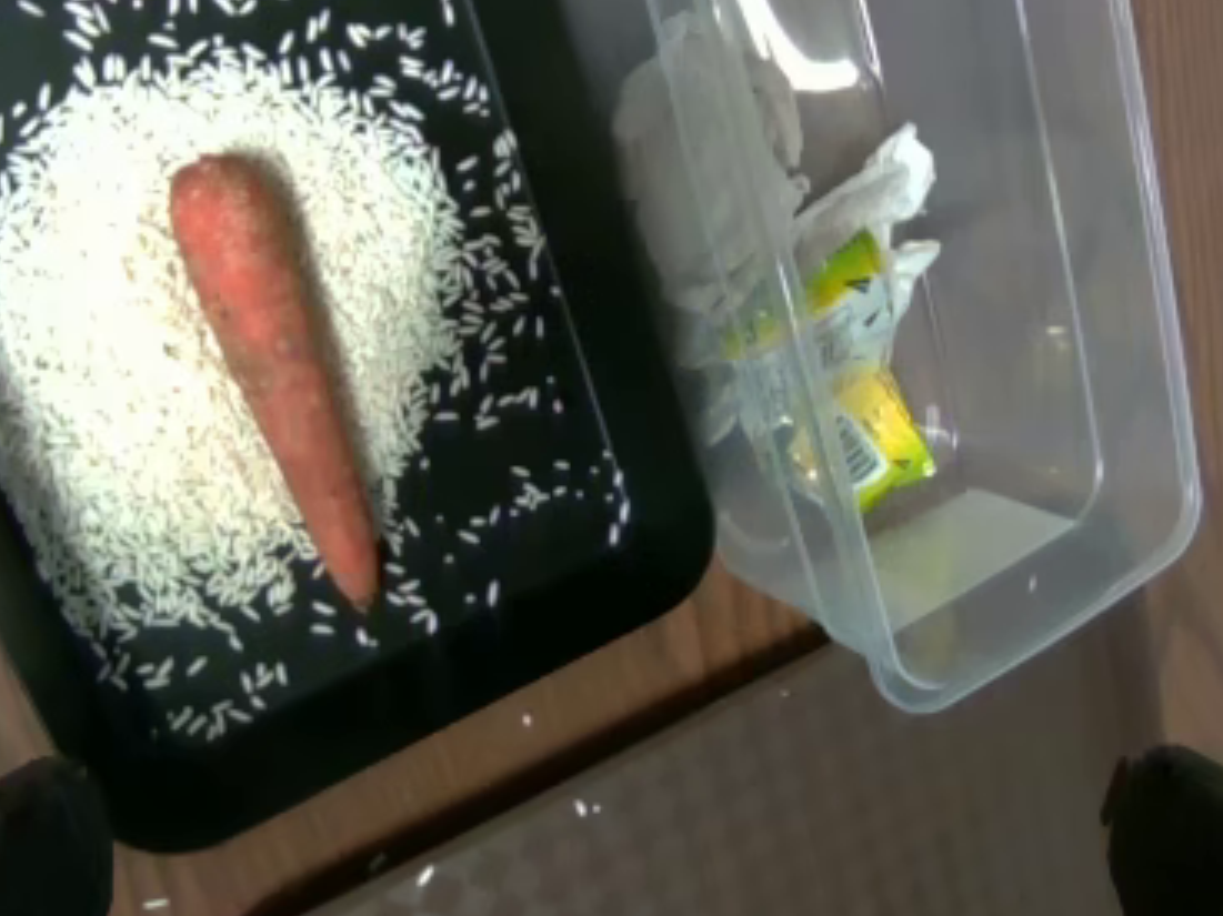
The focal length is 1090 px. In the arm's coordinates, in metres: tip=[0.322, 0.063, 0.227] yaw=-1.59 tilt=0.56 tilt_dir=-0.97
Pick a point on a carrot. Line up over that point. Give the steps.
Carrot: at (234, 231)
Going straight down, the gripper lands at: (220, 440)
Error right in the image ≈ 0.002 m
Error up in the image ≈ 0.056 m
Image right, in the arm's axes = (cos(yaw), sin(yaw)) = (cos(-1.59), sin(-1.59)) = (-0.019, -1.000)
Image up, in the arm's axes = (-sin(yaw), cos(yaw)) = (1.000, -0.019)
Move = error right × image right + error up × image up = 0.002 × (-0.019, -1.000) + 0.056 × (1.000, -0.019) = (0.056, -0.003) m
New position = tip + move = (0.322, 0.063) + (0.056, -0.003) = (0.378, 0.060) m
Length of the move = √(0.056² + (-0.003)²) = 0.056 m
Lined up before moving (within 0.02 m)? 0.056 ≥ 0.02, so no
